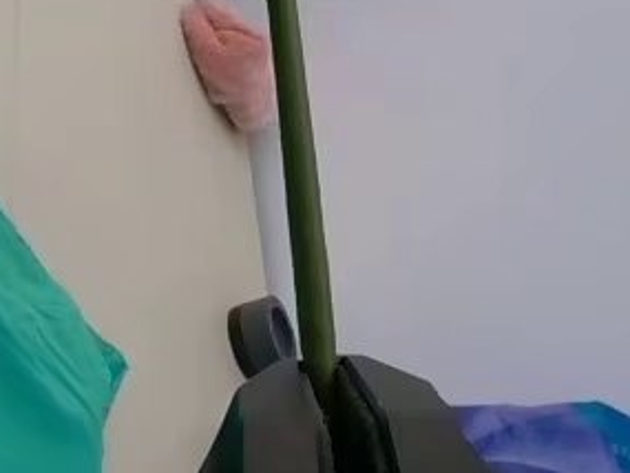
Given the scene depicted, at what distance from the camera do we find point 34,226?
44.0cm

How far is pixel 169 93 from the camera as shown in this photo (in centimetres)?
68.8

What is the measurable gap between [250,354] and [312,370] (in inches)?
21.76

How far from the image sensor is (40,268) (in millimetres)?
419

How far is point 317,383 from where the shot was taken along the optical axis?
0.095 meters

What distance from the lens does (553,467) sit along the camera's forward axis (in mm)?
543

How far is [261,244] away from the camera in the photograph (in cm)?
79.4

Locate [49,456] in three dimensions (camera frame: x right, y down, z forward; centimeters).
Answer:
(-11.7, 9.7, 37.2)

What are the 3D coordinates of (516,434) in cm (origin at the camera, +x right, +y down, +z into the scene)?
(13.0, 12.9, 57.5)

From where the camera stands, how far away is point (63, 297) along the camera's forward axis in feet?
1.413

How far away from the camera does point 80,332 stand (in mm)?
433

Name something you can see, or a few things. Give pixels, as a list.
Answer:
- wire [299,173]
